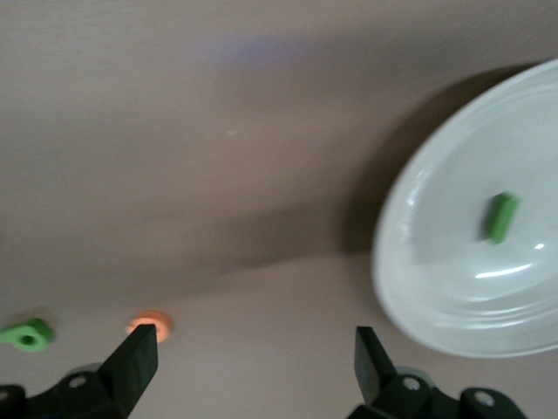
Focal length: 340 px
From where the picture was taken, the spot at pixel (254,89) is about 0.174 meters away.
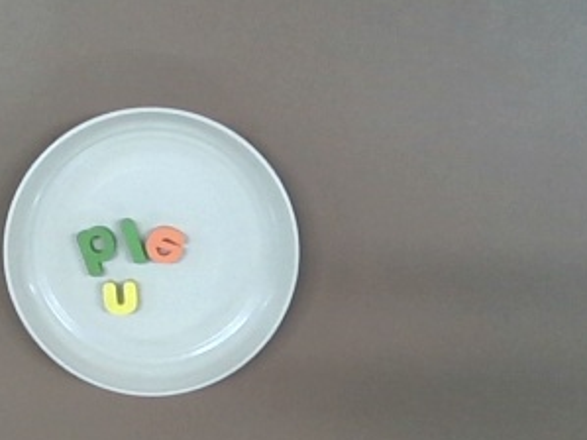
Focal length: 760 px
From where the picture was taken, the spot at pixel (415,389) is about 0.572 meters away.
